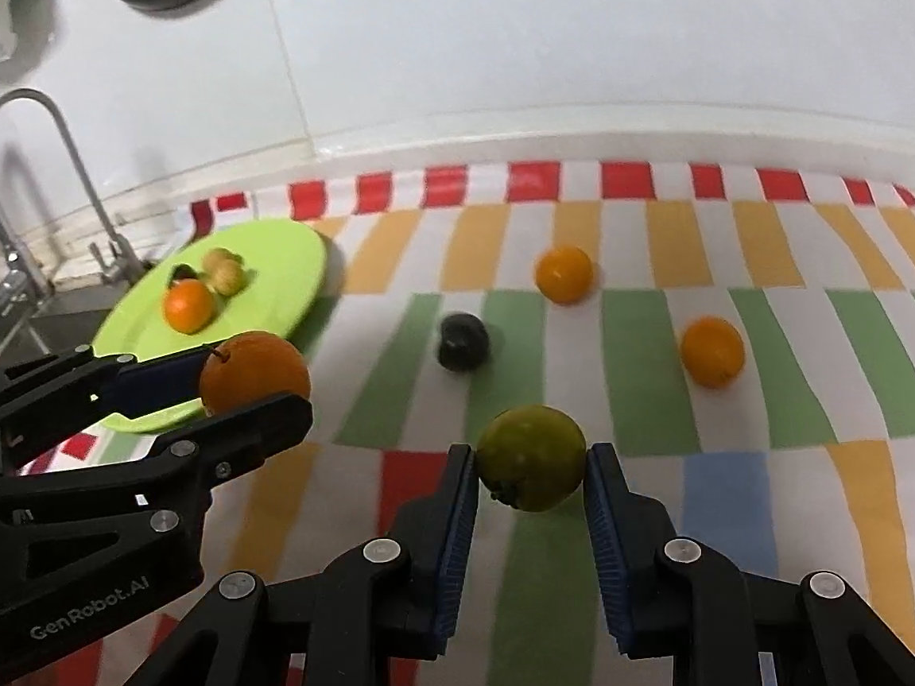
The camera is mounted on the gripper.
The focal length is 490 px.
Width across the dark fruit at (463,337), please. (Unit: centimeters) 2.5
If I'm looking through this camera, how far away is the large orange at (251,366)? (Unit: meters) 0.139
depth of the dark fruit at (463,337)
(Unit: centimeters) 23.9
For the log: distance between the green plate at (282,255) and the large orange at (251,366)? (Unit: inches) 9.0
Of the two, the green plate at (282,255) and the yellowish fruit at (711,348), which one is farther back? green plate
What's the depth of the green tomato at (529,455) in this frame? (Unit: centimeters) 11.1
